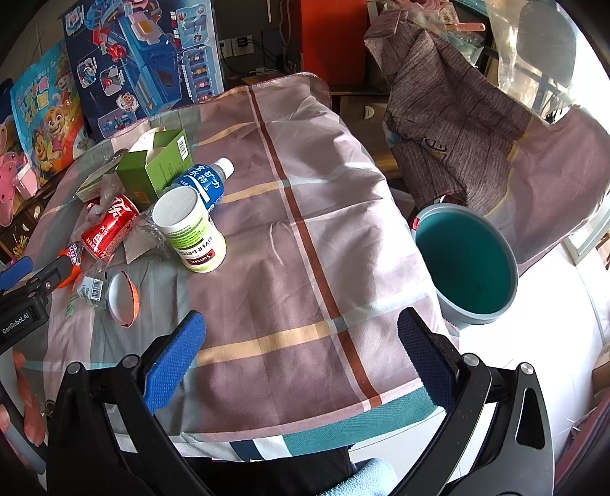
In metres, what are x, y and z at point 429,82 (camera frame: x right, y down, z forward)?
(0.322, -0.413, 0.420)

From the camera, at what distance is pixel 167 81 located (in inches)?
16.17

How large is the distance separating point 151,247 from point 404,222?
1.111ft

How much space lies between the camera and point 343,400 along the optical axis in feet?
0.525

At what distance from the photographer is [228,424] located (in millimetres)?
144

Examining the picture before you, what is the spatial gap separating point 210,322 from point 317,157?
28.1 centimetres

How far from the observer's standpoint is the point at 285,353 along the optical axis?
0.193 meters

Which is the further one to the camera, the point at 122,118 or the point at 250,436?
the point at 122,118

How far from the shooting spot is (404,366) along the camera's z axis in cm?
17.7

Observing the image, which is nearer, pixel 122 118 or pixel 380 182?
pixel 380 182

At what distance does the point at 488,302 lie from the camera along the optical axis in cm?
33.3

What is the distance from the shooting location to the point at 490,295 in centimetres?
33.5

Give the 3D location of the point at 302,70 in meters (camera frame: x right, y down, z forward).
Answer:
(0.002, -0.522, 0.557)

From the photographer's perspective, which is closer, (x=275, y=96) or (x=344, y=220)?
(x=344, y=220)

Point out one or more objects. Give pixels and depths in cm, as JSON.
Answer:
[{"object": "teal bin", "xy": [467, 263], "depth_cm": 42.1}, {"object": "jar", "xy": [191, 235], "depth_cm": 19.6}, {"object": "draped garment", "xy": [450, 115], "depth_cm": 49.2}]

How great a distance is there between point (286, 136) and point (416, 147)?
1.007 ft

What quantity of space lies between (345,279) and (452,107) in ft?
2.051

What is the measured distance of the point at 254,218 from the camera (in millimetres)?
290
